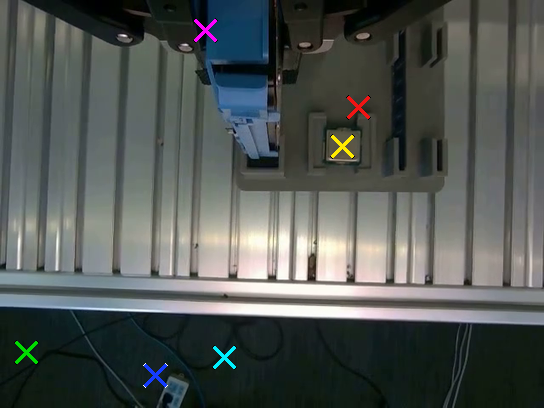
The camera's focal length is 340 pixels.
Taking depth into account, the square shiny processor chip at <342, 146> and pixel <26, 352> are 143.2cm apart.
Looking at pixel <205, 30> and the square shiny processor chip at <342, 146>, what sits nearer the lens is pixel <205, 30>.
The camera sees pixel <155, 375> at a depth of 118.5cm.
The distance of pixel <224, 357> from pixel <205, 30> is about 124.3cm.
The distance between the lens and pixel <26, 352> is 120.0cm.
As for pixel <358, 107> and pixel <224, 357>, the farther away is pixel <224, 357>.
